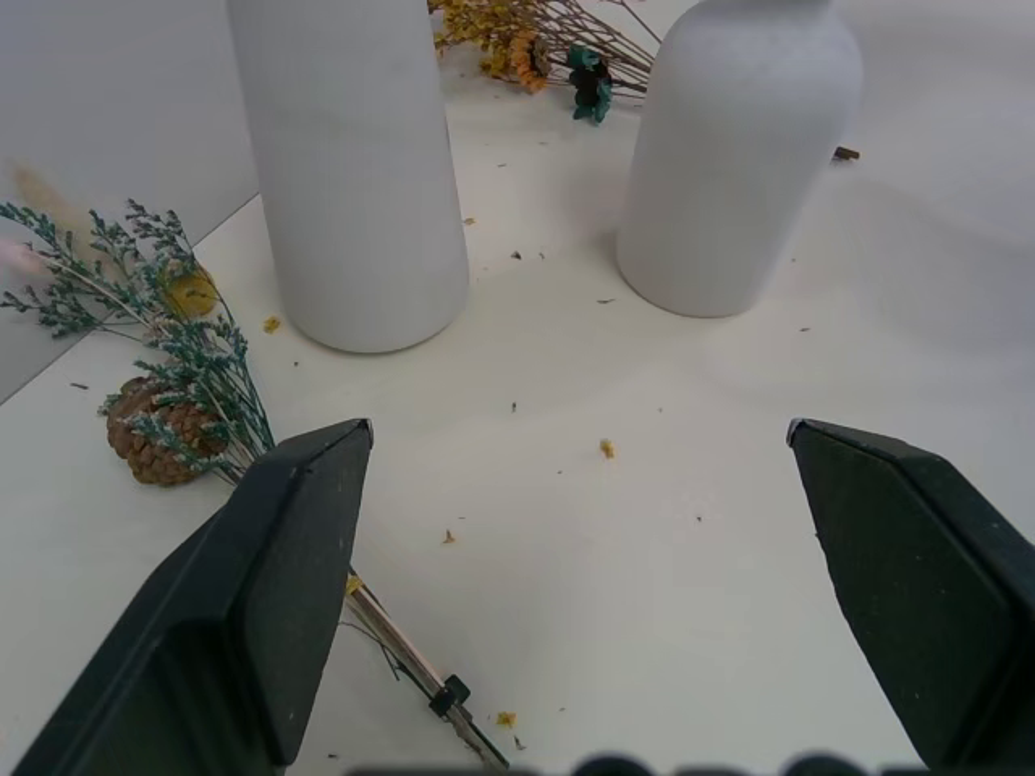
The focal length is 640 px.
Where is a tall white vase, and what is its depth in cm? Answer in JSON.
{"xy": [756, 80], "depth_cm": 21.0}
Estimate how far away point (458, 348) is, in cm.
27.8
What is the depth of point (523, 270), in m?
0.308
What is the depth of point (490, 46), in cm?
39.9
